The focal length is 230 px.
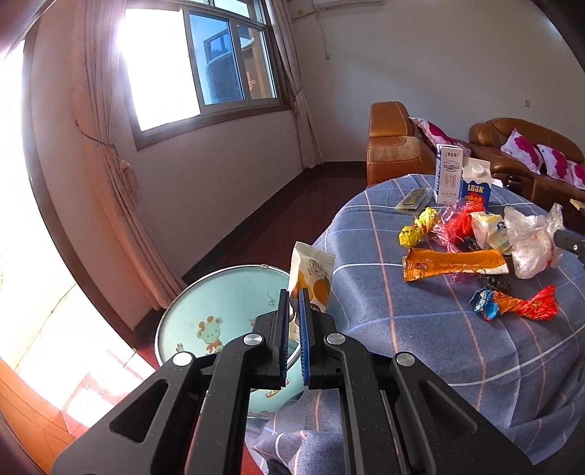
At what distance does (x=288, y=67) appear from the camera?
189.6 cm

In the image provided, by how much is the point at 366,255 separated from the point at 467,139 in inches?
107.25

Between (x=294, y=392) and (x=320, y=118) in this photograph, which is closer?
(x=294, y=392)

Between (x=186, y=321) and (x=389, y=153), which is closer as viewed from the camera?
(x=186, y=321)

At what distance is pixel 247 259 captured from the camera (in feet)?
4.786

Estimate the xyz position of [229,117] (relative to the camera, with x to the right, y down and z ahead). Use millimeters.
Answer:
(-453, -876, 1400)

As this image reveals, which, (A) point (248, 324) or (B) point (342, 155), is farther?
(B) point (342, 155)

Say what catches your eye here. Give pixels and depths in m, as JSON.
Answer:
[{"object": "table", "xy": [438, 329], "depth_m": 0.185}, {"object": "snack pouch", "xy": [311, 274], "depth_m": 0.146}, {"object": "mint bin", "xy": [219, 303], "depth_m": 0.372}]

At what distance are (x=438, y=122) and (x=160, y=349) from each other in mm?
2879

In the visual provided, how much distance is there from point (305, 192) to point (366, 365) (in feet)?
7.601

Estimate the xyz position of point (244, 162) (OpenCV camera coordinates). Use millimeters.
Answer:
(-369, -598, 1638)

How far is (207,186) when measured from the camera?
1.325 m

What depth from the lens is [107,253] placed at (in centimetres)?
73.9

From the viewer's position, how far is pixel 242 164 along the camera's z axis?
162.1 centimetres

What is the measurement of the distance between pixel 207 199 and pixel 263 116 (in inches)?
38.71

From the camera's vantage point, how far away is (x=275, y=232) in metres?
1.708

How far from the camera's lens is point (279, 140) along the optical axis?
2042 millimetres

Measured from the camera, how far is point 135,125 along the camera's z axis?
79.2 centimetres
